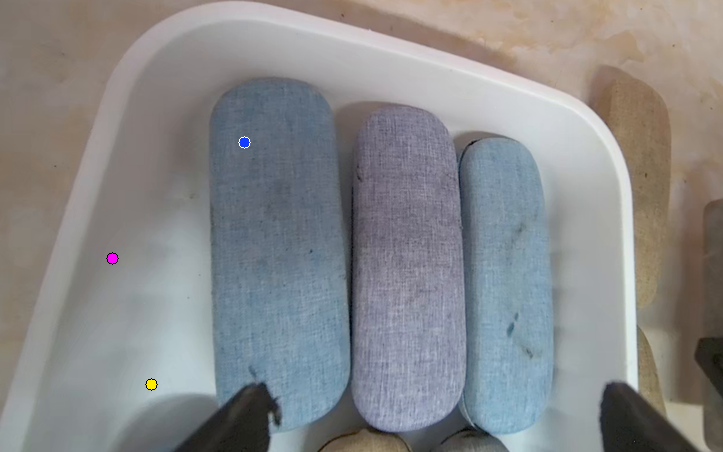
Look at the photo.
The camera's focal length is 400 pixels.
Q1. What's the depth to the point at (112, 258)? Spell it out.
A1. One hundred seventy-five millimetres

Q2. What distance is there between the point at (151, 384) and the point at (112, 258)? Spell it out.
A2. Seventy-two millimetres

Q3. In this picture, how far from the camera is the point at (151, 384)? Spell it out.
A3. Two hundred eighteen millimetres

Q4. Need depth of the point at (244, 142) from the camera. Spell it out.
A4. Two hundred two millimetres

